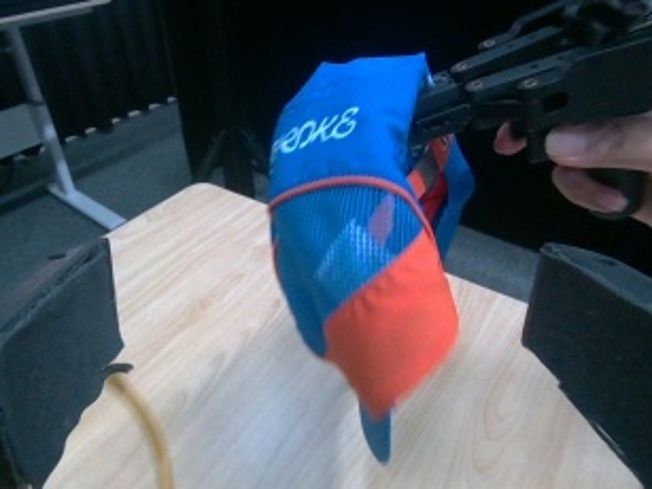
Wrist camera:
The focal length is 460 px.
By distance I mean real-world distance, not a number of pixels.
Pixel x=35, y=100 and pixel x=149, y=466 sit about 1590 mm from each other.
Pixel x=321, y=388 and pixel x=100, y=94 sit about 2267 mm from each other.
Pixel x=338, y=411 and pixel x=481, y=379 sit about 127 mm from each other.
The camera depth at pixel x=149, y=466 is 328 mm.
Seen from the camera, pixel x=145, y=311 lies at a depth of 455 mm.
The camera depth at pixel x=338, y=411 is 375 mm.
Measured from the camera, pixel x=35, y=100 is 1485 mm away.
